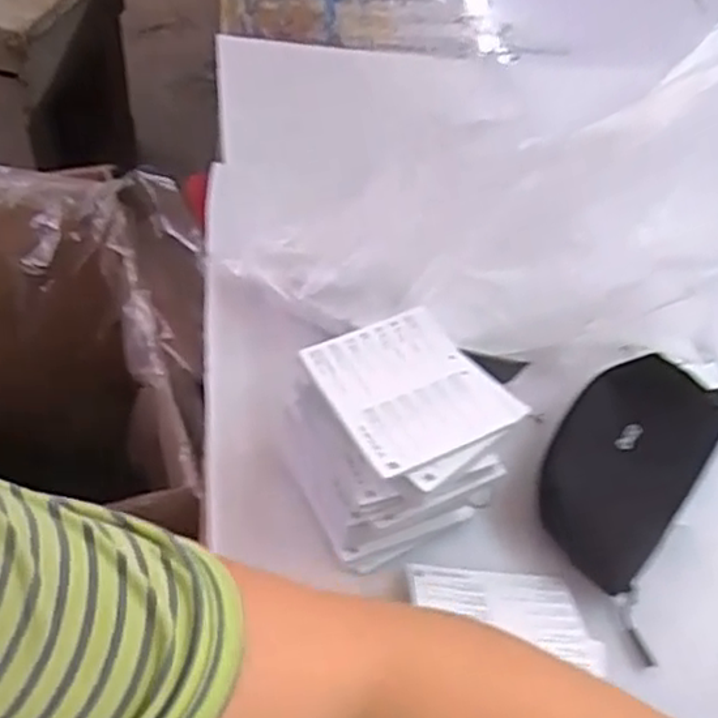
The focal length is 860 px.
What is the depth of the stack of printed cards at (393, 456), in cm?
53.5
